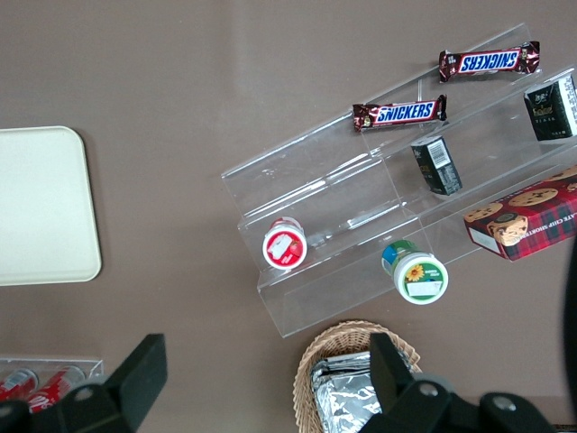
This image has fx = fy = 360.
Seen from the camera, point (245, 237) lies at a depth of 58 cm.
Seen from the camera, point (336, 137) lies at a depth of 56 cm.
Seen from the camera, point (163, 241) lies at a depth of 59 cm.
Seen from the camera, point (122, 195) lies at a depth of 58 cm.
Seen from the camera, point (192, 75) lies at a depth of 55 cm.
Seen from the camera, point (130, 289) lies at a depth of 61 cm.
